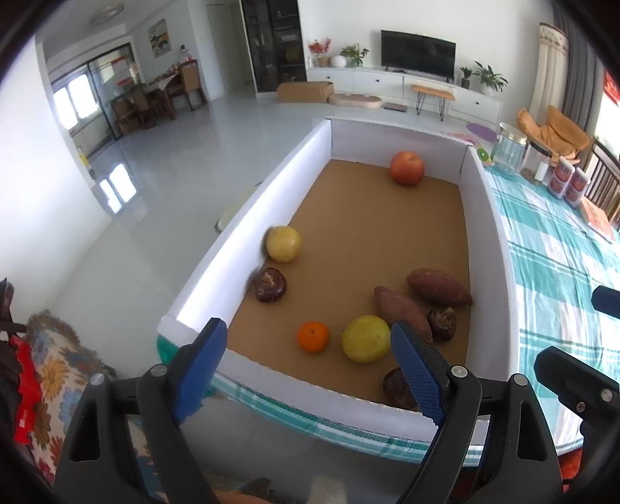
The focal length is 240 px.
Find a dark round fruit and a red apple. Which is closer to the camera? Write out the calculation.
Dark round fruit: pixel (270, 285), depth ≈ 26.6 cm
Red apple: pixel (406, 168), depth ≈ 38.0 cm
Depths: 26.6 < 38.0
Closer to the camera: dark round fruit
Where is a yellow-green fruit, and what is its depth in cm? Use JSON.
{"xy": [365, 338], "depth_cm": 20.7}
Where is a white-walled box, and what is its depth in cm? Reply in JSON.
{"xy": [484, 233], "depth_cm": 24.7}
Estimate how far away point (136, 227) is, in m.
1.349
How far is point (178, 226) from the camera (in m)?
1.306
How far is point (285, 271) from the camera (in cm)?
31.2
